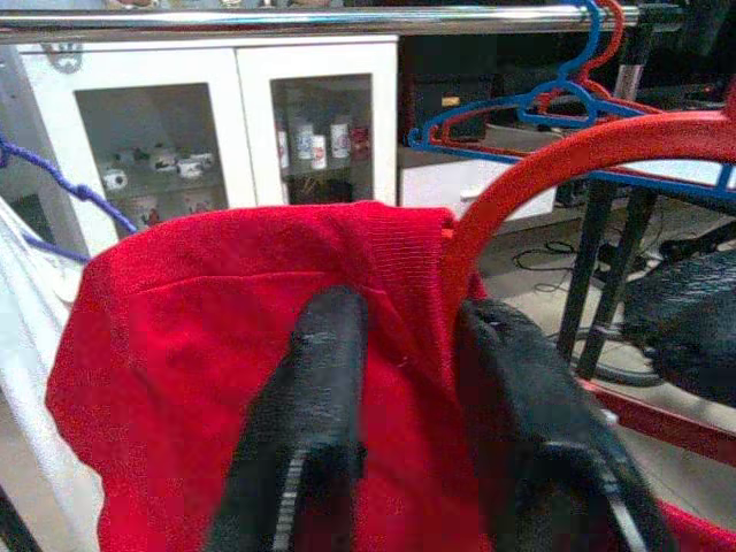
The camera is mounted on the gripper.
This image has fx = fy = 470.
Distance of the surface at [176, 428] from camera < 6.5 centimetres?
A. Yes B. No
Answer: B
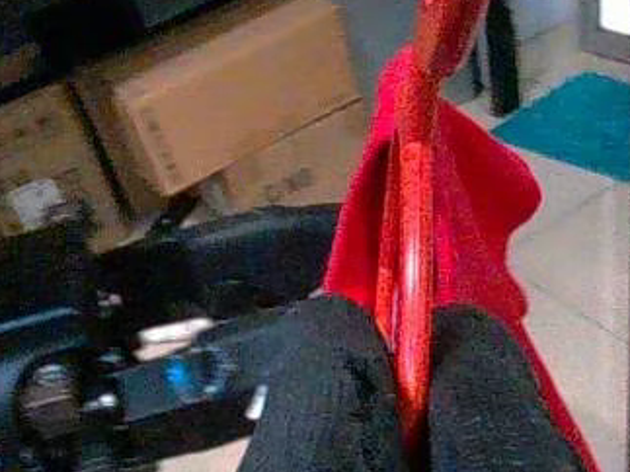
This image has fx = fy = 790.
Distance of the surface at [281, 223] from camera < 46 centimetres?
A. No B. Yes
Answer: B
